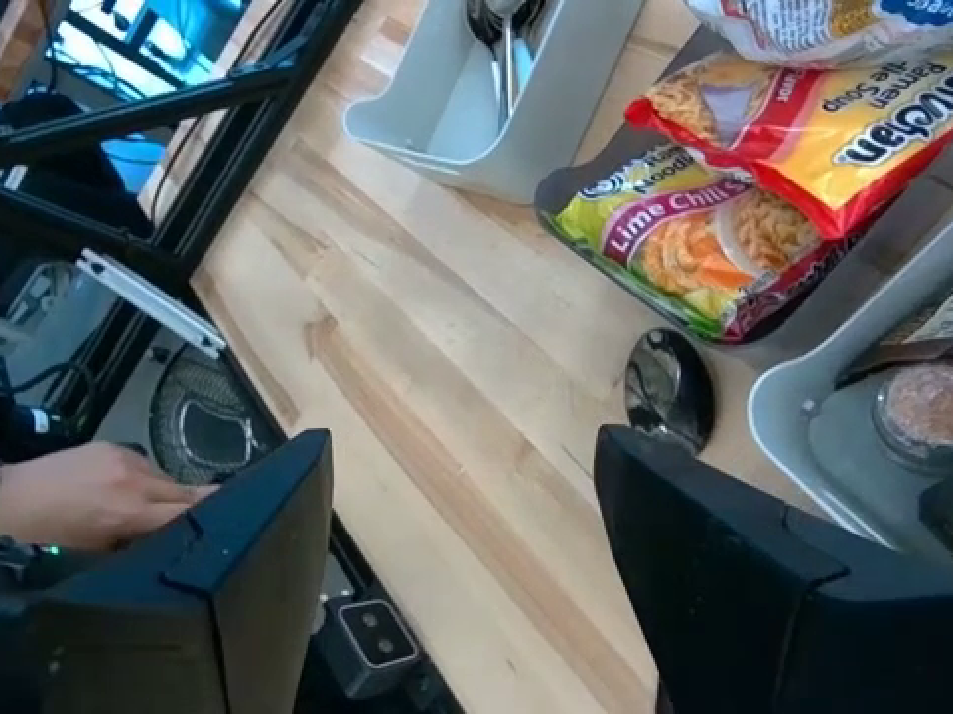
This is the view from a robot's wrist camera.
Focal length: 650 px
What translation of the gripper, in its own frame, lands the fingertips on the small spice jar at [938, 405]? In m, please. Right 0.173 m, then down 0.041 m, then forward 0.108 m.
